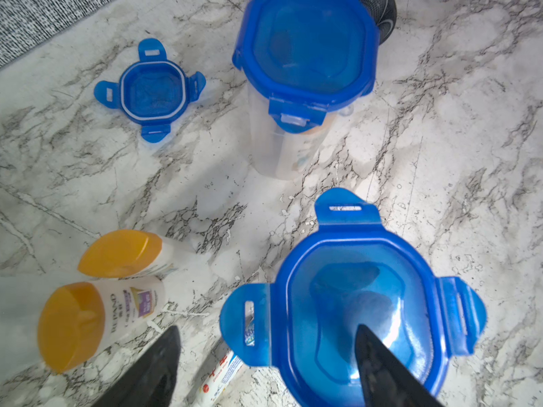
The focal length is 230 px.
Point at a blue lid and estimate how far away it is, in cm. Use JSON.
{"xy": [154, 91], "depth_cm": 27.0}
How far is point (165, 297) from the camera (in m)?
0.229
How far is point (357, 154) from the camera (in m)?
0.276
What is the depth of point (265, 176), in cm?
25.9
